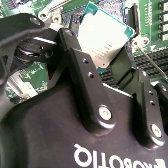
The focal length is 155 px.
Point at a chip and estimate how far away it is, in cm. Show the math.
Pixel: (100, 37)
Endpoints: (79, 21), (118, 52)
Apparent size = sqrt((118 - 79)**2 + (52 - 21)**2) = 50 px
True size ~ 4.7 cm
Depth = focal length * true size / apparent size = 155 * 4.7 / 50 = 14.6 cm
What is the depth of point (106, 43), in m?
0.147
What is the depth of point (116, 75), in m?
0.147
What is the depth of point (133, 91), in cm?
11.2
